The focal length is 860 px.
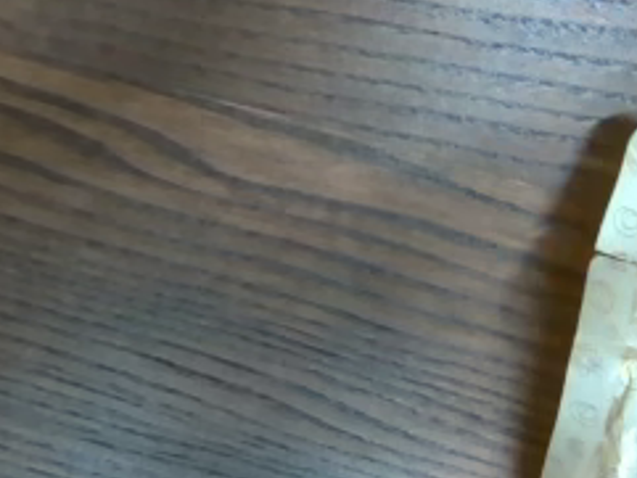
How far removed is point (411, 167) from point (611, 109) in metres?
0.041

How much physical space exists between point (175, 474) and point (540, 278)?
0.090 meters

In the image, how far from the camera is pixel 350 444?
0.192 metres

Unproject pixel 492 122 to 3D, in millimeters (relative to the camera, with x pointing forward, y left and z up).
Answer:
(172, -35, 23)

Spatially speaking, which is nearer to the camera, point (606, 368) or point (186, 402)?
point (606, 368)

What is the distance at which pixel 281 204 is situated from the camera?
17.7cm

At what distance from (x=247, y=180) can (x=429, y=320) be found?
48mm

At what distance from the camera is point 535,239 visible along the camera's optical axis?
17.9 centimetres

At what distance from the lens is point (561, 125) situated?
17.2 cm

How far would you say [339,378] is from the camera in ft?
0.616

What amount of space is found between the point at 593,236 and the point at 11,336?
125 millimetres

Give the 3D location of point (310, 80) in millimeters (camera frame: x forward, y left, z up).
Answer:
(170, 2, 32)

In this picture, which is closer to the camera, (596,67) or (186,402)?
(596,67)

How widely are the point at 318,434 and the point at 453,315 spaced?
40 millimetres

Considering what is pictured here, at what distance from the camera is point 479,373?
0.187 m

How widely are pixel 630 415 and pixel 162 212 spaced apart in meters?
0.097

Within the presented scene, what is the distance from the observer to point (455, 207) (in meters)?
0.177

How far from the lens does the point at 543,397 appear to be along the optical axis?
18.9cm

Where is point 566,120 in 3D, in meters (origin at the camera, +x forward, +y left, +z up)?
(0.172, -0.050, 0.024)

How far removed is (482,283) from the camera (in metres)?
0.181

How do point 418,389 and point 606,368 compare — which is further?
point 418,389
